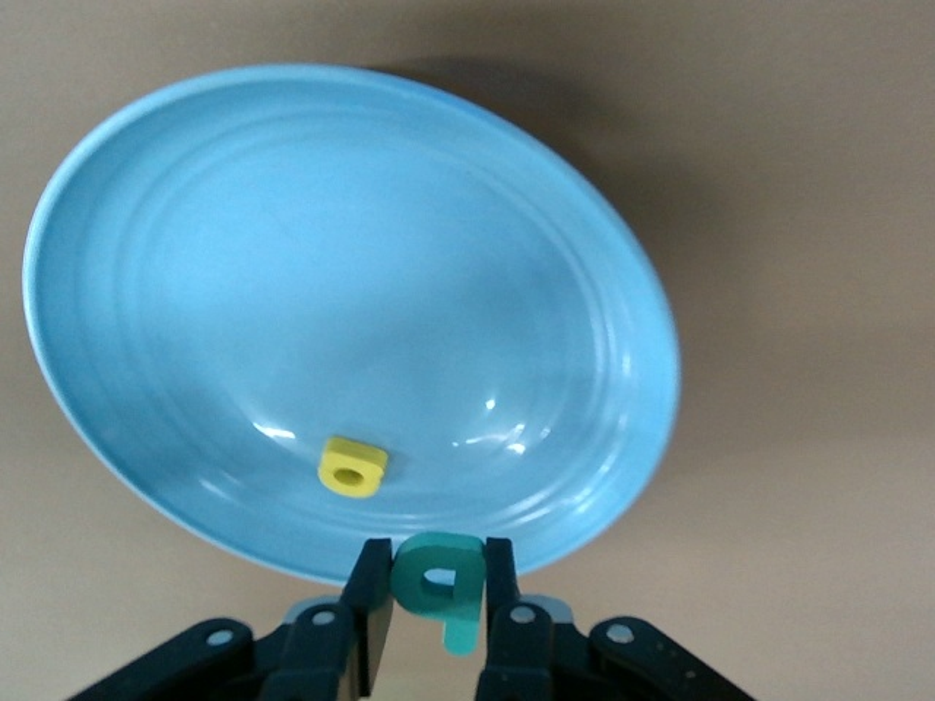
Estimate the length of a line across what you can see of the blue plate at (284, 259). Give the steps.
Physical span ~ 18.4 cm
Edge pixels: (33, 340), (666, 301)
Span in the image = sqrt((666 - 33)**2 + (340 - 301)**2) = 634 px
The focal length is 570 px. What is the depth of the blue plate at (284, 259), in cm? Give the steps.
Distance from the camera = focal length * physical span / span in the image = 570 * 18.4 / 634 = 16.5 cm
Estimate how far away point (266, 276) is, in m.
0.176
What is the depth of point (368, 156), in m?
0.150
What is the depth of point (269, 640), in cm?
11.8
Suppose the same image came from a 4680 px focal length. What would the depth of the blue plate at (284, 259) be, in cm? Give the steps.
Distance from the camera = focal length * physical span / span in the image = 4680 * 18.4 / 634 = 135.8 cm
